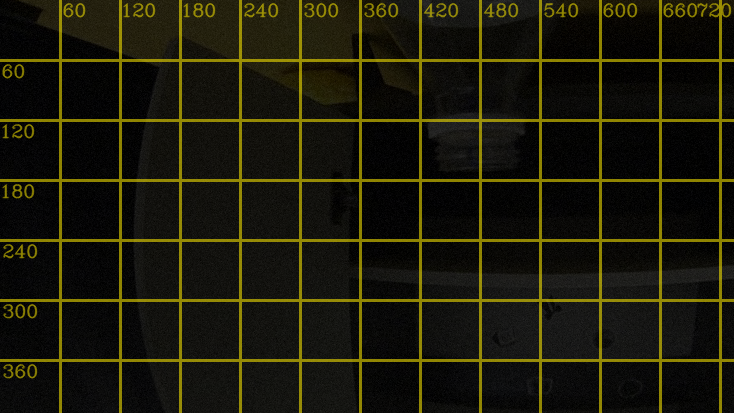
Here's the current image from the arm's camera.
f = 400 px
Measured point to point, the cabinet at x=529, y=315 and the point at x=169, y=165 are 59.0 cm apart.
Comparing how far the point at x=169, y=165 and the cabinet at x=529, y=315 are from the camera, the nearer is the point at x=169, y=165.
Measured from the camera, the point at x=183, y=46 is 23.8 cm away.
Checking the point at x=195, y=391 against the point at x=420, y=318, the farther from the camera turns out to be the point at x=420, y=318.
